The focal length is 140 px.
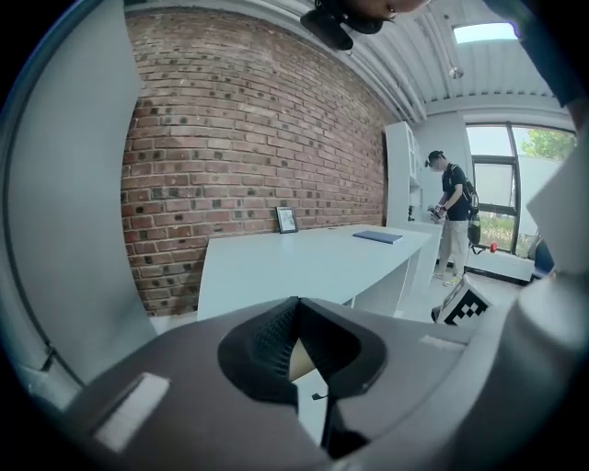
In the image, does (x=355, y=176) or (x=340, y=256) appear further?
(x=355, y=176)

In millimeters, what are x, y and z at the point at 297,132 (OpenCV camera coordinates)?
(7, -614, 747)

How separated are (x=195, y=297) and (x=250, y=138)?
85.9 cm

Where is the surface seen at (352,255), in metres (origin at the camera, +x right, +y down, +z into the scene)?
(0.172, 0.074, 0.410)

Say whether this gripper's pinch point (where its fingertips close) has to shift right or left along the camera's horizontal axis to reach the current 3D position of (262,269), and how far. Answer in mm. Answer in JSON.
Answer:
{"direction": "left", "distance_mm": 89}

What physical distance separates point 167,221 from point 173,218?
0.028m

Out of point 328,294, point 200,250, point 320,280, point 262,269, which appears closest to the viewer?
point 328,294

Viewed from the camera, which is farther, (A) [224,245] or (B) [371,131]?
(B) [371,131]

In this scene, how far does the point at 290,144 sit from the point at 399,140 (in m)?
1.319

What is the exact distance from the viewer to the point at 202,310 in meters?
0.163

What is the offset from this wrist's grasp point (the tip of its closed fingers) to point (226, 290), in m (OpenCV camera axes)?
(-0.133, 0.052, 0.113)

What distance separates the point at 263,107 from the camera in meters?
0.606

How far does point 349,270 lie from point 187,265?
67.8cm

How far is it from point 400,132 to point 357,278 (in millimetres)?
1760

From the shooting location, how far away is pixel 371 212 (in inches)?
52.21

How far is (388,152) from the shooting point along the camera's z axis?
126.7cm

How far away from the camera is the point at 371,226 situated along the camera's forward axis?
1.033m

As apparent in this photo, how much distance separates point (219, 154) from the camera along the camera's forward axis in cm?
55.0

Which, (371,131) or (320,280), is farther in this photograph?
(371,131)

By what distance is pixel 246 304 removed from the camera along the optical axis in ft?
0.630

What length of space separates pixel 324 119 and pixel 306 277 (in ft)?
3.552

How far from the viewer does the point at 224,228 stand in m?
0.620

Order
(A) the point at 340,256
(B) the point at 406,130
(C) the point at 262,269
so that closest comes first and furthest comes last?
(C) the point at 262,269, (A) the point at 340,256, (B) the point at 406,130

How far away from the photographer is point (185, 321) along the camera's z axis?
1.703ft

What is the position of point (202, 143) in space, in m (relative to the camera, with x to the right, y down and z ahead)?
(-0.429, -0.399, 0.497)

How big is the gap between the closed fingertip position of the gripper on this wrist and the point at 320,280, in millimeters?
173

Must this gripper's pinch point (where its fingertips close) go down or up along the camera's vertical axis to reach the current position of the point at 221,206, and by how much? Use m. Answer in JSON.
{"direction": "up", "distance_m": 0.171}
